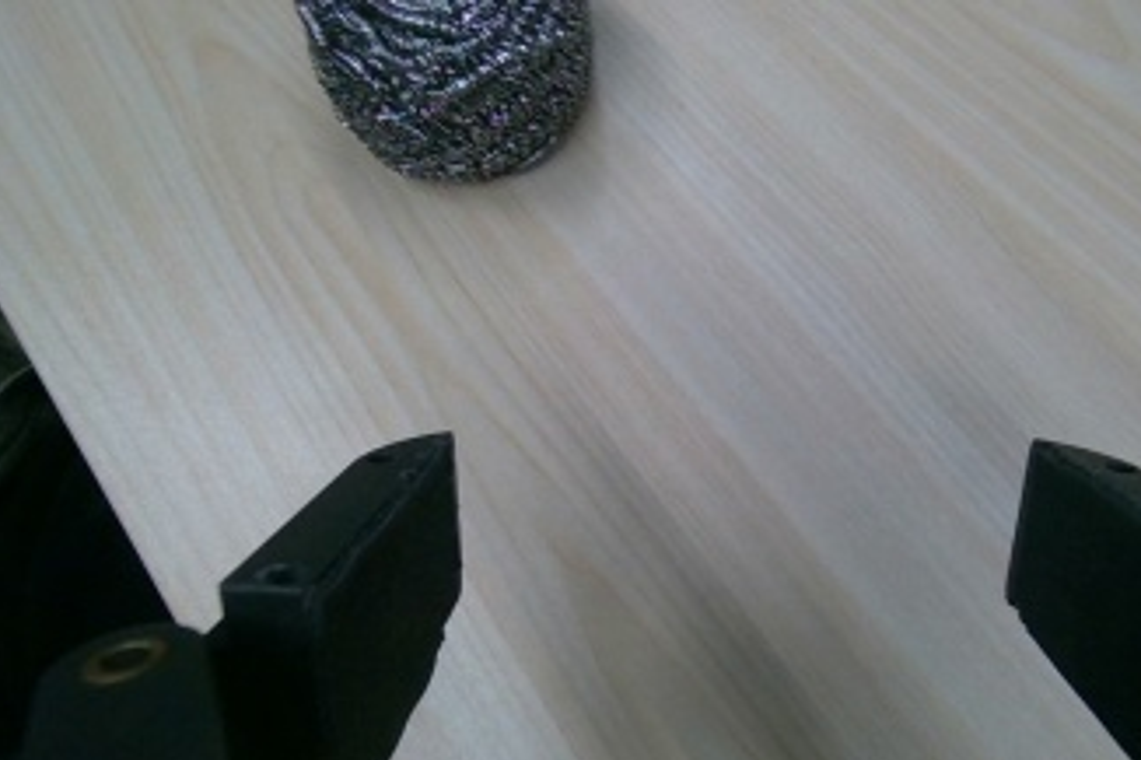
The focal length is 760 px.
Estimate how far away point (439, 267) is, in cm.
16.7
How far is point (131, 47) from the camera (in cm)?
18.5
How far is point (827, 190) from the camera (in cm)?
16.9
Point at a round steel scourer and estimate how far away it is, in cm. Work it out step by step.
Position in the image: (453, 78)
Endpoints: (330, 91), (586, 91)
Size in the image = 586 - 330 = 256 px
True size ≈ 5.1 cm
Depth = focal length * true size / size in the image = 760 * 5.1 / 256 = 15.1 cm
